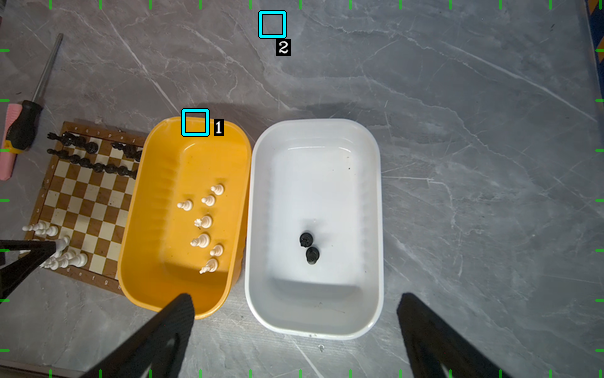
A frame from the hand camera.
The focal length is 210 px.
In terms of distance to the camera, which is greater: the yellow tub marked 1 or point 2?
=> point 2
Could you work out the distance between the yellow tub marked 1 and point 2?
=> around 226 millimeters
